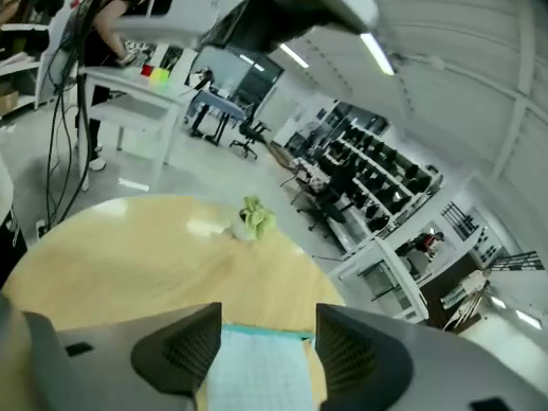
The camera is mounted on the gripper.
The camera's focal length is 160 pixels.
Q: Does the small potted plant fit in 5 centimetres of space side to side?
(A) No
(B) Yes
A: (A) No
